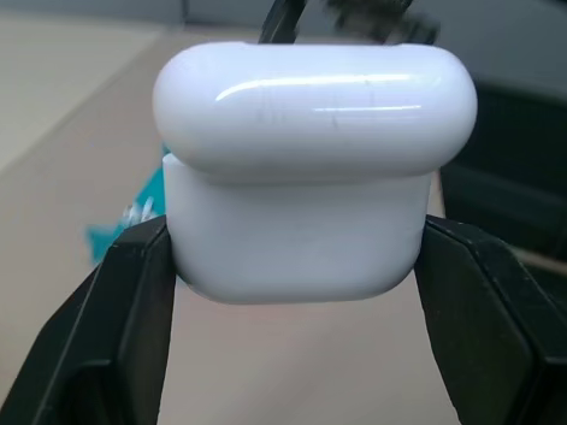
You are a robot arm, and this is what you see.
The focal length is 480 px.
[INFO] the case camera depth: 7.4 centimetres.
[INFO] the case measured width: 4.7 centimetres.
